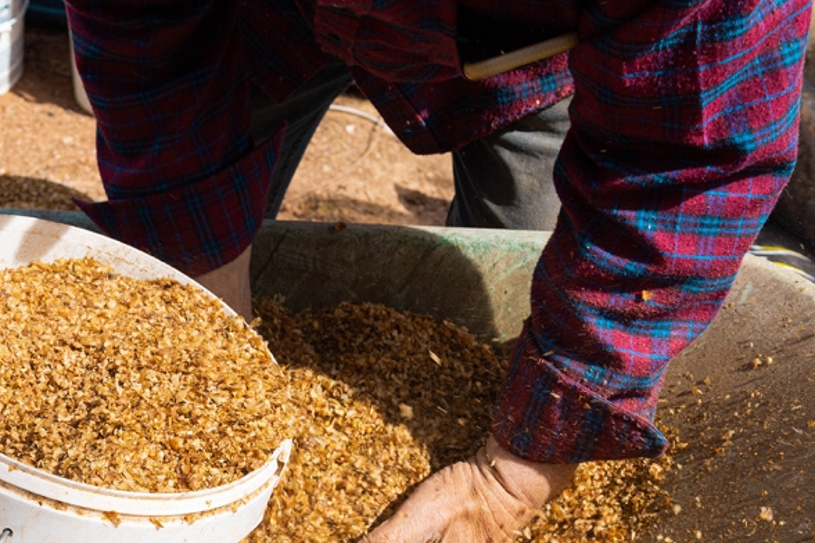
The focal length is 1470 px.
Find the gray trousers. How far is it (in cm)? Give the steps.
Location: (478, 165)
Opposite edges: (251, 118), (550, 182)
Span in pixels = sqrt((550 - 251)**2 + (182 - 118)**2) = 306 px
Physical span ~ 27.4 cm
Depth = focal length * physical span / span in pixels = 1470 * 27.4 / 306 = 131.6 cm
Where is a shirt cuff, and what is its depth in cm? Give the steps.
Location: (194, 214)
Opposite edges: (110, 236), (269, 186)
Span in pixels = sqrt((269 - 110)**2 + (236 - 186)**2) = 167 px
Physical span ~ 13.5 cm
Depth = focal length * physical span / span in pixels = 1470 * 13.5 / 167 = 118.8 cm
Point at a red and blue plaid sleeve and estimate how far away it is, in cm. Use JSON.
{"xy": [162, 99], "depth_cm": 115.3}
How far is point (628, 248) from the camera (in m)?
0.986
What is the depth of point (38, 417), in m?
0.957
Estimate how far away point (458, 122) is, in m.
1.188
